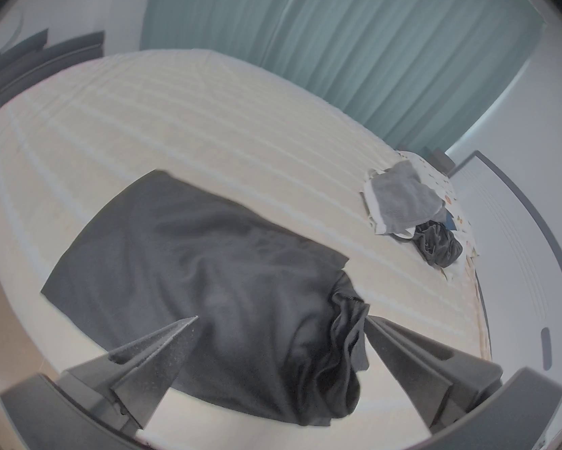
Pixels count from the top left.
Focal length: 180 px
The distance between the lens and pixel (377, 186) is 36.6cm.
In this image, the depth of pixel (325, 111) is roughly 77.5cm.
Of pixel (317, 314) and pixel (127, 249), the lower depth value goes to pixel (127, 249).
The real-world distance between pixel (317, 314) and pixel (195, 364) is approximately 12.5cm.
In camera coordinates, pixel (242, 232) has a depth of 18.9cm.
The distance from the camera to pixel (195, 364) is 10.5cm.
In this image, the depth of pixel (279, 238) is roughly 20.6cm.
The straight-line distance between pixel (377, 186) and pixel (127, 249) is 44.5cm.
